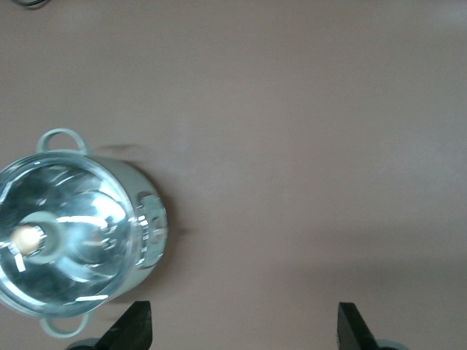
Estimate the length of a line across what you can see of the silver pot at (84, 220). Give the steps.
True size ~ 23.8 cm
Edge pixels: (10, 165), (121, 294)
Apparent size = sqrt((121 - 10)**2 + (294 - 165)**2) = 170 px
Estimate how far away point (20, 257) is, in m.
0.46
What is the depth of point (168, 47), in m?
0.58
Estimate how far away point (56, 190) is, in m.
0.51
